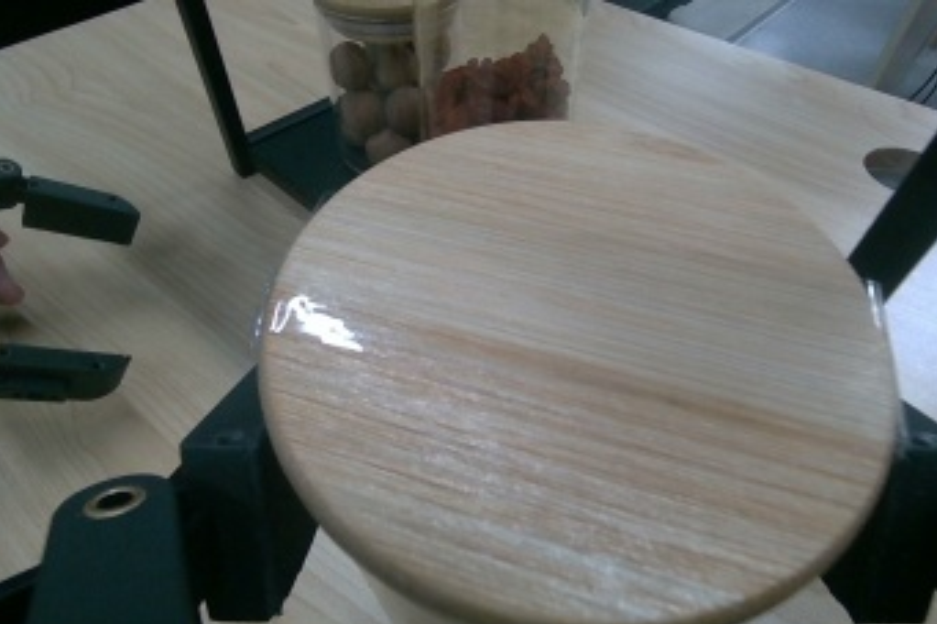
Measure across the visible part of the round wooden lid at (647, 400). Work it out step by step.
Real span ≈ 7.0 cm
Endpoints: (271, 307), (889, 461)
Apparent span = √((889 - 271)² + (461 - 307)²) = 637 px
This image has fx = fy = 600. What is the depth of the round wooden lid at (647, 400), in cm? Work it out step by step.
Distance = focal length · real span / apparent span = 600 · 7.0 / 637 = 6.6 cm
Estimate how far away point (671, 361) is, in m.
0.068
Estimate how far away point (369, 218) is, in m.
0.080
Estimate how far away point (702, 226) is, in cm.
8.0
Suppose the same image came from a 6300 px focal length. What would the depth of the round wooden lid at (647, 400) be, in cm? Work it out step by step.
Distance = focal length · real span / apparent span = 6300 · 7.0 / 637 = 69.2 cm
